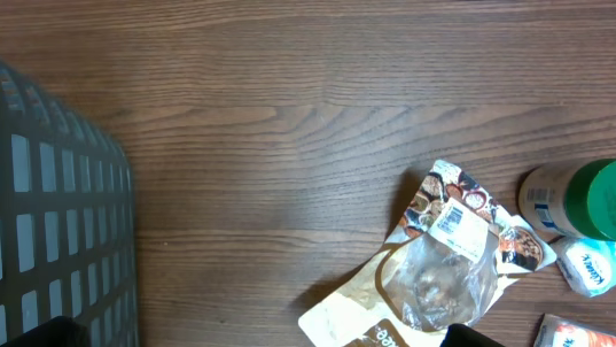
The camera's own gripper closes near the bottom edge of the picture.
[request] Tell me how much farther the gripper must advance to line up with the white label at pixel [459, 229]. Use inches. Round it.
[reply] 8 in
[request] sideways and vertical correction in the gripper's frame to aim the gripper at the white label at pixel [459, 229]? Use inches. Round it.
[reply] 7 in to the right; 3 in down
